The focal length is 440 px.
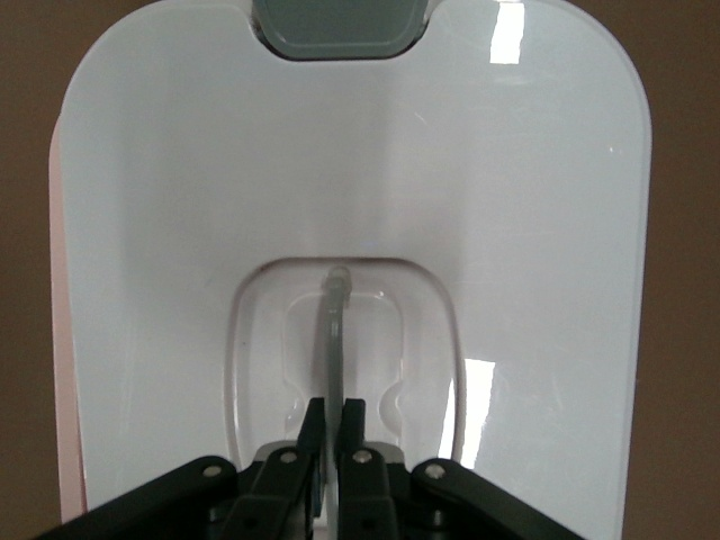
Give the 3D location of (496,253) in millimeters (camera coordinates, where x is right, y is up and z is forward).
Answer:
(50, 8, 164)

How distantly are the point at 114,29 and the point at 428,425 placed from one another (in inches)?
7.71

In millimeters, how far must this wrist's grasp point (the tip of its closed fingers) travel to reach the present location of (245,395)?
43

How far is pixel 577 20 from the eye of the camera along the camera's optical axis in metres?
0.153

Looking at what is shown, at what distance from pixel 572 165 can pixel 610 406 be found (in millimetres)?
95

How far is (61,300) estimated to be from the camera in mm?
194

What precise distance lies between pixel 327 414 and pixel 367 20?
139 millimetres

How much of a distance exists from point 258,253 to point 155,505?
0.309 feet

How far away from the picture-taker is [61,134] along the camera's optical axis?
6.75 inches

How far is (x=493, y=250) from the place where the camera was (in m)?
0.164

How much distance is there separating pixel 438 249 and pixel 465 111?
0.051m

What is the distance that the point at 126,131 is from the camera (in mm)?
167

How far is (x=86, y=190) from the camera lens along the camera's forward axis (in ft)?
0.560

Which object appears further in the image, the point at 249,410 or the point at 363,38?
the point at 249,410

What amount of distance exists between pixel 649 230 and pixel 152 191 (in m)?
0.232

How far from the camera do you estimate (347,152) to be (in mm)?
161

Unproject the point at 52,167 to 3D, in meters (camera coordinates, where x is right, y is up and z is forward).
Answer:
(-0.131, 0.045, 0.182)

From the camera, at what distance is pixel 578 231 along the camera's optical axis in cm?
16.2

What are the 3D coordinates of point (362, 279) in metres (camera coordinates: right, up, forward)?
(0.000, -0.002, 0.169)

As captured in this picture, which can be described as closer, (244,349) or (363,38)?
(363,38)

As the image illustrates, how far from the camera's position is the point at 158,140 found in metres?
0.166

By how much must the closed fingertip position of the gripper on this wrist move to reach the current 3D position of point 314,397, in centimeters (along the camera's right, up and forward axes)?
(-1.0, 1.2, 1.3)

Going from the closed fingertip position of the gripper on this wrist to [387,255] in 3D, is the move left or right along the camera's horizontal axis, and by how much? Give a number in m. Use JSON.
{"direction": "right", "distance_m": 0.019}

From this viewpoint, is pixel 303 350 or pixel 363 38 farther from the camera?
pixel 303 350

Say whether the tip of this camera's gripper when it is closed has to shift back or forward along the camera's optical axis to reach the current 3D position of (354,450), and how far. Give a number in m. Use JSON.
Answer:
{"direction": "back", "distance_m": 0.042}
